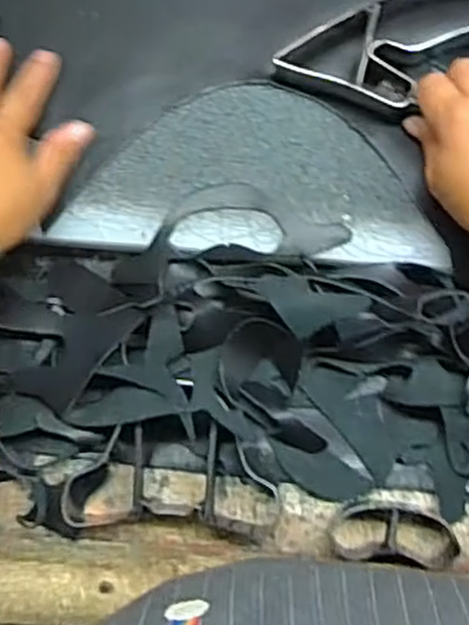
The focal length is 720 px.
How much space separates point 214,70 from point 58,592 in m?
0.346

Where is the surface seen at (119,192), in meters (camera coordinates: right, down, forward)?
(-0.078, -0.083, 0.495)

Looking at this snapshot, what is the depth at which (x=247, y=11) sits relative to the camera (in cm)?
50.1

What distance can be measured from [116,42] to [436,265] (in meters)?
0.275

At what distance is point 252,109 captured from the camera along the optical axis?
1.607ft

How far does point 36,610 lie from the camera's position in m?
0.453

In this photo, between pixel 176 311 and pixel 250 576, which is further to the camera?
pixel 176 311

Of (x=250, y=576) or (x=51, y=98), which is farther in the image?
(x=51, y=98)

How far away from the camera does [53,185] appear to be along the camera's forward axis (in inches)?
18.79

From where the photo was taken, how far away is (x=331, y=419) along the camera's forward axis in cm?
49.1

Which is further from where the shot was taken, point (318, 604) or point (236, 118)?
point (236, 118)

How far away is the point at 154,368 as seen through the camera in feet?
1.562

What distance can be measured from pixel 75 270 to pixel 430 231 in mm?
247

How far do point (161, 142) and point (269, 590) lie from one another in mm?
305

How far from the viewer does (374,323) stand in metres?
0.452

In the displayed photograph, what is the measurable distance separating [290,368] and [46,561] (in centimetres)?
18.8

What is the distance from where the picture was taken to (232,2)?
1.652 ft

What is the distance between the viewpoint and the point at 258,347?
0.493 m

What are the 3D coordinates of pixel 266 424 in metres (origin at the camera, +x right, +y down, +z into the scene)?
(0.022, 0.071, 0.483)

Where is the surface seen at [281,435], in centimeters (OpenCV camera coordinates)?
(3.1, 7.8, 47.8)

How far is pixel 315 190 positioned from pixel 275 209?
3.1 centimetres
